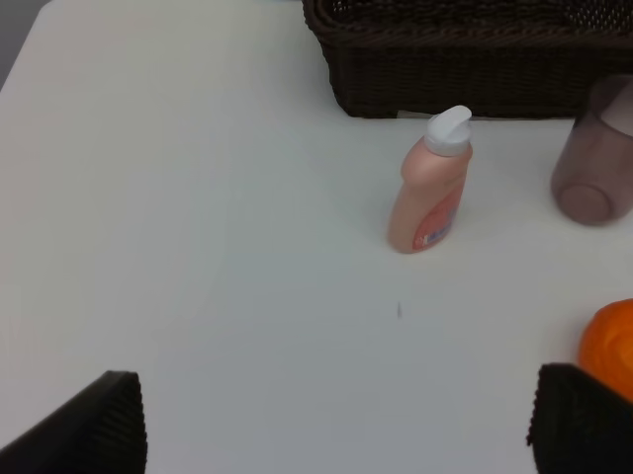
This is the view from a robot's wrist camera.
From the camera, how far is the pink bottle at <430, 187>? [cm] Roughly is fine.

Estimated at 41 cm.

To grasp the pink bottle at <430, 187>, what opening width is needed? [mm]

Approximately 48 mm.

